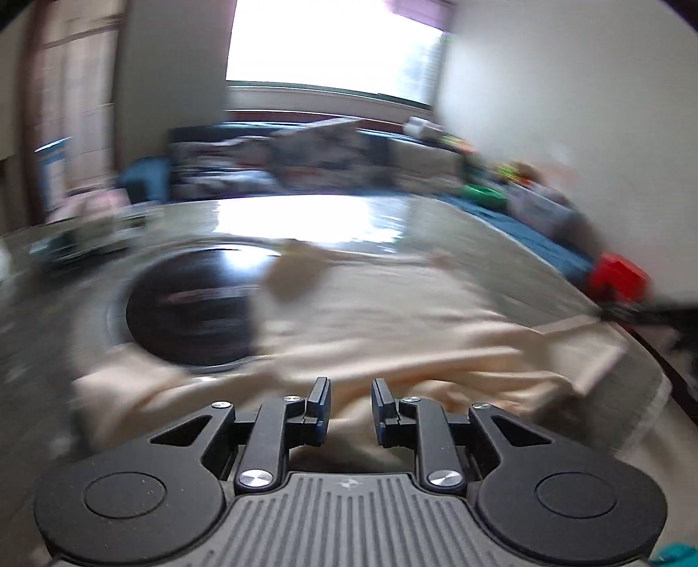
**is the camera less than 1 foot away from the point at (352,444)**
yes

**what's the real distance the point at (352,444) to the point at (304,92)
Measure in feet.**
It's about 9.4 feet.

**Where along the depth axis is the point at (253,61), counting from the camera? Measure in feet.**
I'd say 6.8 feet.

**Along the viewing direction, how far away is the point at (456,158)? Measure in feet.**
That's 7.5 feet.

**How far from the camera would you say the point at (75,245) is? Measure in feet.**
About 1.2 feet from the camera.

**Range to the point at (332,175)? Measure in feet.**
It's roughly 6.4 feet from the lens.

**Straight-line distance, the point at (456,158) to the point at (75,245)? Measure in feet.**
Roughly 8.3 feet in a straight line.

